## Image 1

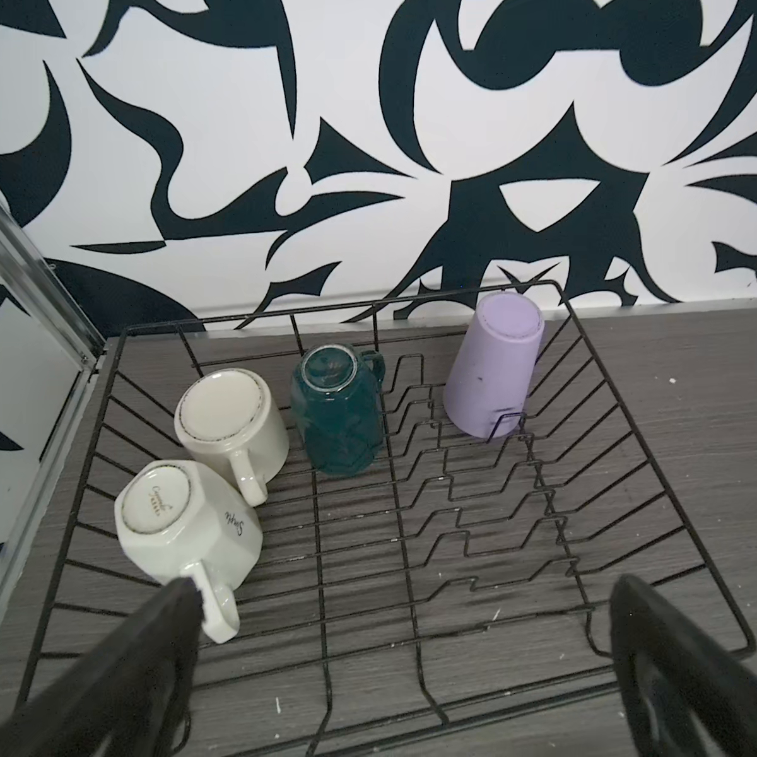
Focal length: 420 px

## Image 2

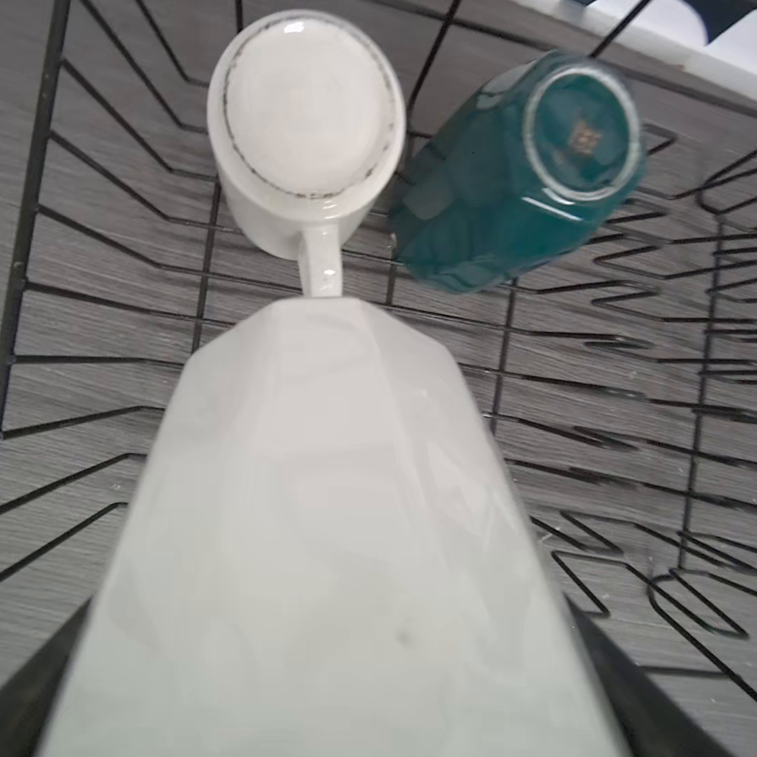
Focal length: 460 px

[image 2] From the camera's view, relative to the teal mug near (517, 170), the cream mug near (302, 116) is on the left.
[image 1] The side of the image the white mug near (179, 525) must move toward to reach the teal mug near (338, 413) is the right.
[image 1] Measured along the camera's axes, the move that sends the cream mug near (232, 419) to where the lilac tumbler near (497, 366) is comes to 23.0cm right, 4.1cm up and 3.4cm forward.
